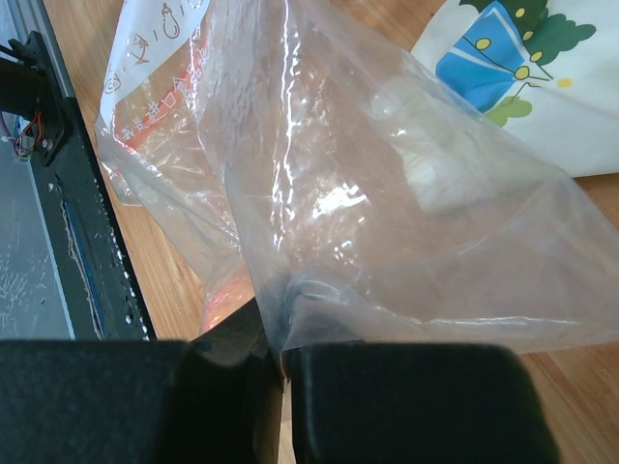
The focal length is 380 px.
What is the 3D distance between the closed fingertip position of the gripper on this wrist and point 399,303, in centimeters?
6.6

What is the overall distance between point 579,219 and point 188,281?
26.4cm

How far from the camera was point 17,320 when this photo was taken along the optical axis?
50.1 cm

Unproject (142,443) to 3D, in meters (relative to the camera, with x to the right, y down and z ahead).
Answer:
(-0.013, 0.017, 0.030)

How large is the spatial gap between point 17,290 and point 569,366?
2.015ft

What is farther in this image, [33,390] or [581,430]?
[581,430]

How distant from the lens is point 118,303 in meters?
0.367

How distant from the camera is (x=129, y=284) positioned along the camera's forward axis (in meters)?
0.359

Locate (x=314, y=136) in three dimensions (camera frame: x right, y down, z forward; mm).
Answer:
(5, -53, 216)

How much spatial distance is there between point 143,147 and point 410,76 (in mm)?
170

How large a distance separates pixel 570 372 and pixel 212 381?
17.6 cm

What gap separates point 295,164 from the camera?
0.711 feet

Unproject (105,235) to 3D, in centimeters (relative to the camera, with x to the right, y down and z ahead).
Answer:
(-20.8, 0.6, 38.7)

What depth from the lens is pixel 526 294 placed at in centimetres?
16.7

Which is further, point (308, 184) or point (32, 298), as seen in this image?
point (32, 298)

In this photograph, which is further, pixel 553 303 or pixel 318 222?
pixel 318 222

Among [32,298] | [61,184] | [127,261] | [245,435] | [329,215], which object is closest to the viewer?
[245,435]

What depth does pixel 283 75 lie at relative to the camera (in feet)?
0.741

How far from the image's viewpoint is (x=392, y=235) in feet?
0.647

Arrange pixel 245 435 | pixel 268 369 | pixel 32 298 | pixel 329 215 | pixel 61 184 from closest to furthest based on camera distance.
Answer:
pixel 245 435
pixel 268 369
pixel 329 215
pixel 61 184
pixel 32 298

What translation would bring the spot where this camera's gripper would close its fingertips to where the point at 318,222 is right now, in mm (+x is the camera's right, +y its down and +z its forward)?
(13, -23, 59)

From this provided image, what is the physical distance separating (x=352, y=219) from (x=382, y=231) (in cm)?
1.7

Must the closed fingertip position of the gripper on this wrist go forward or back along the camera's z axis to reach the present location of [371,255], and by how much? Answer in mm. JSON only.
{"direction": "forward", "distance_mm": 50}

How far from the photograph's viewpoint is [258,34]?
0.756 feet

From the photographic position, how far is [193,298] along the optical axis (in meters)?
0.303

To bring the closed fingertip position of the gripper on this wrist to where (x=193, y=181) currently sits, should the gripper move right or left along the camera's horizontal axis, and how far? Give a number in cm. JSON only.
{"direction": "left", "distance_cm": 6.5}

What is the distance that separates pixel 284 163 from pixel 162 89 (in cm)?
10.1
